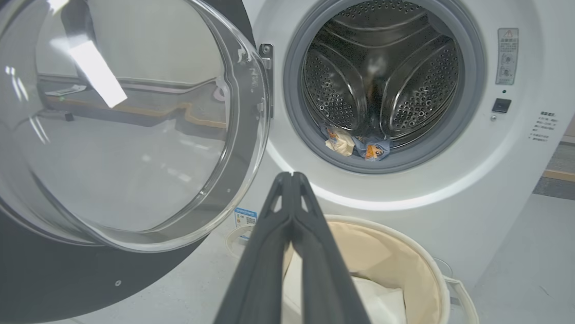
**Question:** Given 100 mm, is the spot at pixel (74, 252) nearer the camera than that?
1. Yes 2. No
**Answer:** 2

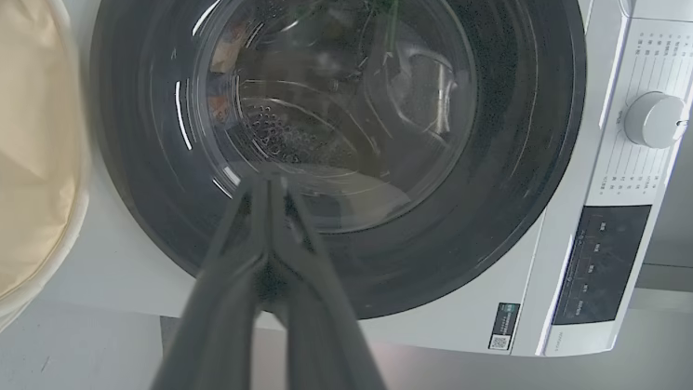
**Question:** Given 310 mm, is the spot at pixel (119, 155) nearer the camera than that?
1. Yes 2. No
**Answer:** 2

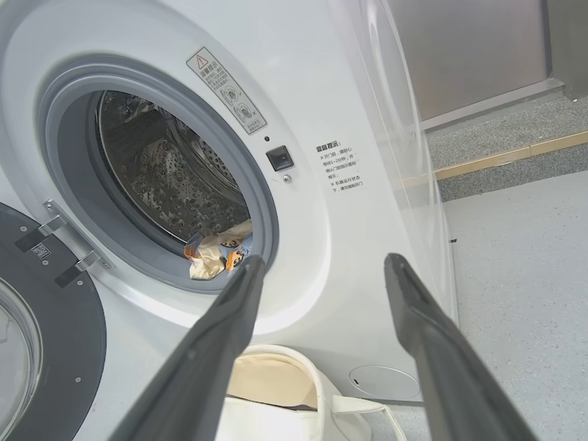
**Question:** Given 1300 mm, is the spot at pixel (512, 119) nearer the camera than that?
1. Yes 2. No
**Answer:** 1

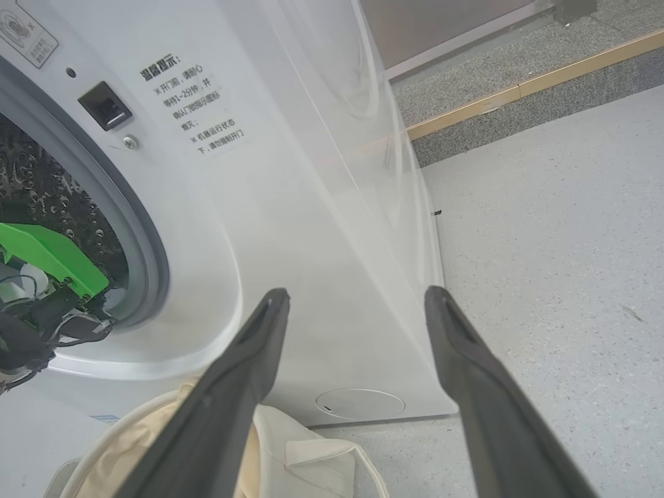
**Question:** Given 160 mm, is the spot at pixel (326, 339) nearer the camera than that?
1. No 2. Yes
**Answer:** 1

